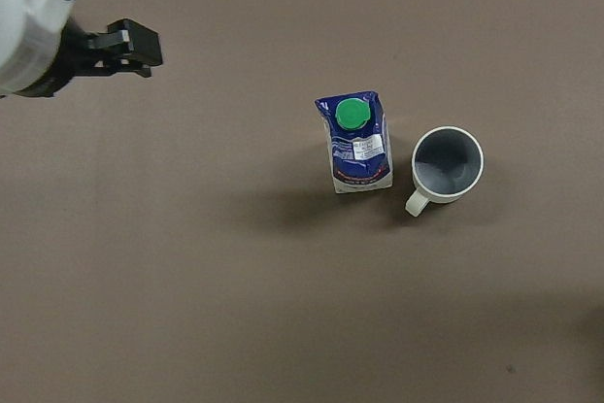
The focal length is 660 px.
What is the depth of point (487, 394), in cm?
83.5
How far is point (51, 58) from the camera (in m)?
0.448
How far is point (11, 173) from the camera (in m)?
0.854
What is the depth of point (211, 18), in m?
0.883
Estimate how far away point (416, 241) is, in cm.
85.0
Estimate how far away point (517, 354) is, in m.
0.838
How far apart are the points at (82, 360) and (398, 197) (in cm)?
44.5
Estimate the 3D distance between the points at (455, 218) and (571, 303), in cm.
18.1
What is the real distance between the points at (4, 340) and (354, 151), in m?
0.528
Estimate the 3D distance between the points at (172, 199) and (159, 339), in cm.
17.8
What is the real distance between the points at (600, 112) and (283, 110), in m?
0.417
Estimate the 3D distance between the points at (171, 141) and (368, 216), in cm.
27.7
